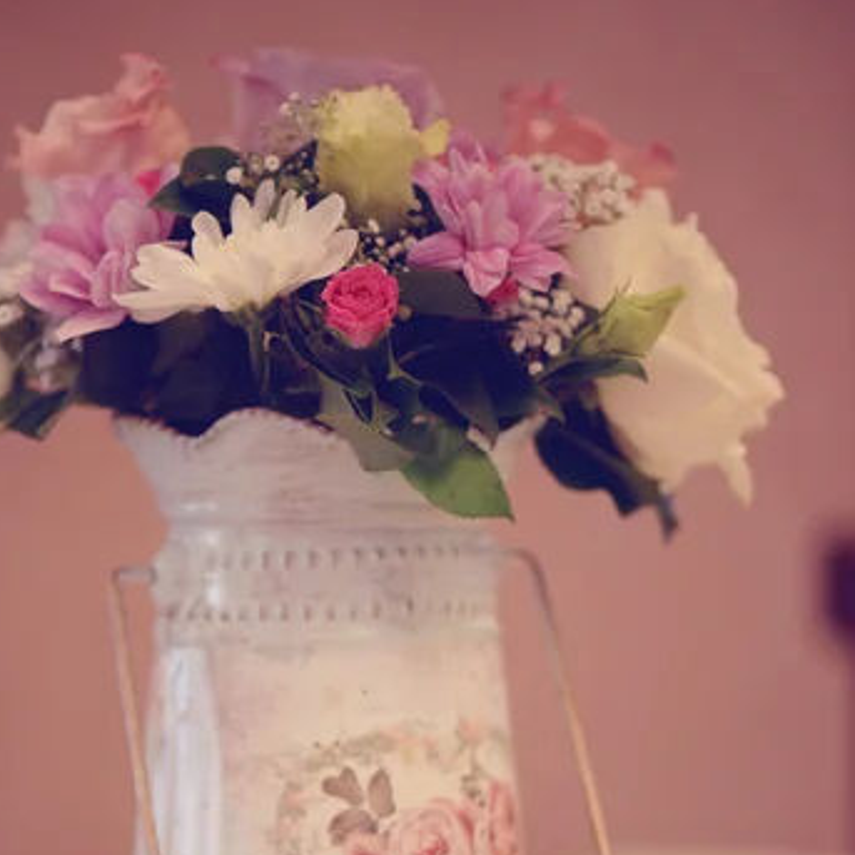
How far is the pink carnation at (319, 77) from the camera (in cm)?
79.4
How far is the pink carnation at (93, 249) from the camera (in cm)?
72.7
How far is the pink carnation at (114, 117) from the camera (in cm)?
79.3
